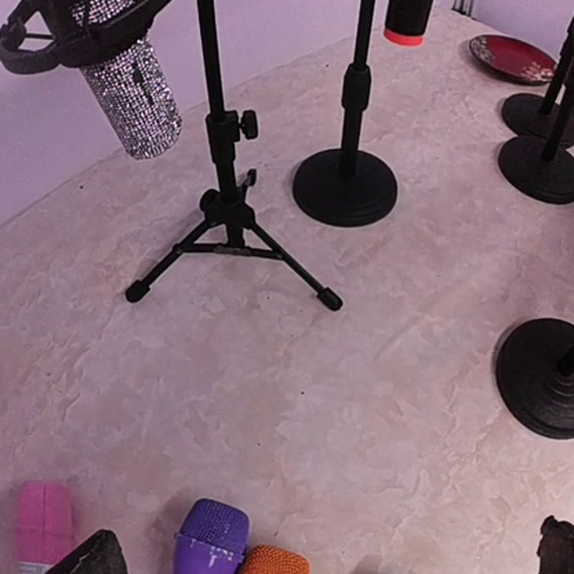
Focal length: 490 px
The silver glitter microphone at (127, 83) doesn't move. Which way, right or left, does the tripod stand at (222, 203) need to travel in the image to reach it?
left
Tell me if the silver glitter microphone at (127, 83) is up or down from the short round-base stand at (560, 406) in this photo.
up
The short round-base stand at (560, 406) doesn't move. Which way, right or left, does the tripod stand at (222, 203) need to travel in the image to reach it?
right
Which is true of the tripod stand at (222, 203) compared with the silver glitter microphone at (127, 83): it is farther from the camera, or it is closer to the camera?
farther
The short round-base stand at (560, 406) stays put; to reach it, must the silver glitter microphone at (127, 83) move farther from the camera or closer to it?
farther
